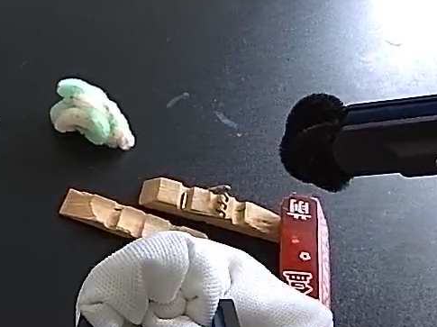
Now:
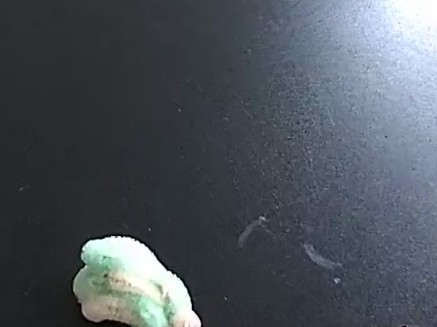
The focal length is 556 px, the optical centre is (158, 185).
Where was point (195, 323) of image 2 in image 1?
[130, 139]
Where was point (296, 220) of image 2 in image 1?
[212, 97]
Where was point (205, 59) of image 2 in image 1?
[157, 4]
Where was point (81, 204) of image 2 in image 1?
[61, 75]
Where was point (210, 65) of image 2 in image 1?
[160, 8]
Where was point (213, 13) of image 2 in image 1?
out of view
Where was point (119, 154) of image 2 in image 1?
[90, 51]
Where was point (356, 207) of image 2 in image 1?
[259, 96]
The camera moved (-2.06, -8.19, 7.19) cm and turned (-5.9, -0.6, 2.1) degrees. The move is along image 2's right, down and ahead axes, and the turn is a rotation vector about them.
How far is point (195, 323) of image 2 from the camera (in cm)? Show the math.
In image 1: (130, 139)
Lens distortion: small
With the camera's turn undone = (130, 139) rotated by (5.9, 0.6, -2.1) degrees = (133, 82)
Disparity in y = 82 - 323 = -241 px
Pixels from centre = 82 - 185 = -103 px
Depth = (focal length * move down - pixels from centre * move ahead) / disparity = (556 * (-8.19) - (-103) * 7.19) / (-241) = (-4553.64 - (-740.57)) / (-241) = -3813.07 / (-241) = 15.8 cm
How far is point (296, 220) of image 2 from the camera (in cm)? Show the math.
In image 1: (212, 97)
Lens distortion: small
With the camera's turn undone = (212, 97) rotated by (5.9, 0.6, -2.1) degrees = (215, 35)
Disparity in y = 35 - 220 = -185 px
Pixels from centre = 35 - 185 = -150 px
Depth = (focal length * move down - pixels from centre * move ahead) / disparity = (556 * (-8.19) - (-150) * 7.19) / (-185) = (-4553.64 - (-1078.5)) / (-185) = -3475.14 / (-185) = 18.8 cm
